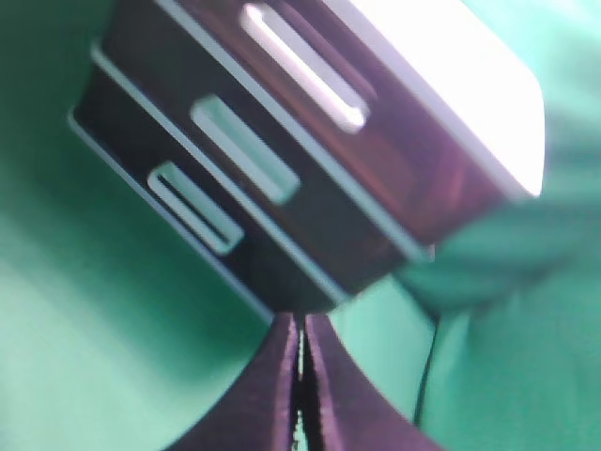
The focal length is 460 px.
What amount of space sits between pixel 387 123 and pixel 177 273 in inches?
10.36

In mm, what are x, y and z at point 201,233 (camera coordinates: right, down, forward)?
(-97, 24, 440)

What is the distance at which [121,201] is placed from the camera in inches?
19.05

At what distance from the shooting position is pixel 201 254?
497 millimetres

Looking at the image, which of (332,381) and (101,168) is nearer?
(332,381)

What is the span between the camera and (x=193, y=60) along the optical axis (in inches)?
15.55

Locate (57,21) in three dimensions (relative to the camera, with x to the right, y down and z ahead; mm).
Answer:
(-308, -236, 585)

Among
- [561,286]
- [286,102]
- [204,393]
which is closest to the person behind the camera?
[286,102]

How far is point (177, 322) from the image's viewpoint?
443mm

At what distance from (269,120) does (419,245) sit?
16.8 centimetres

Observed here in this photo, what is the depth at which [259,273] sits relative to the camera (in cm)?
48.3

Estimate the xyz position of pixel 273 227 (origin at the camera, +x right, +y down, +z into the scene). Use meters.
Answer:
(-0.028, 0.019, 0.440)

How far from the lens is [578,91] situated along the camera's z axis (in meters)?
0.489

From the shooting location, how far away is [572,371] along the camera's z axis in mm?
480

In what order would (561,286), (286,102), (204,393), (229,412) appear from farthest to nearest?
(561,286)
(204,393)
(286,102)
(229,412)

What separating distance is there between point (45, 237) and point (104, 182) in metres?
0.089

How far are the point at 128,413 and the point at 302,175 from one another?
0.796ft

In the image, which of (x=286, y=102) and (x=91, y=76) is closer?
(x=286, y=102)

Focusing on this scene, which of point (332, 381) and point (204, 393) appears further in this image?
point (204, 393)

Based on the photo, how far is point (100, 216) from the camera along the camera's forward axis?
460 mm

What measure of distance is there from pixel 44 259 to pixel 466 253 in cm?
49.3

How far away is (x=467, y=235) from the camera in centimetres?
60.7

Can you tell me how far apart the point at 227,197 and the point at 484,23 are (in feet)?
1.074
